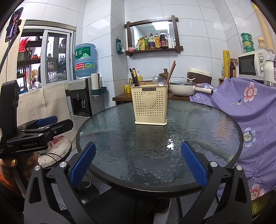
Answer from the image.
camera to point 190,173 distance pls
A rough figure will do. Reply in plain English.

I'd estimate 18 cm.

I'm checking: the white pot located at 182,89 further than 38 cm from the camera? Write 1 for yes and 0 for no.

1

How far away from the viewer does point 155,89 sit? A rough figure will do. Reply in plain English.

Somewhere near 38 cm.

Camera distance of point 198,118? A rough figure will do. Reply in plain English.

The camera is 44 cm from point 198,118.

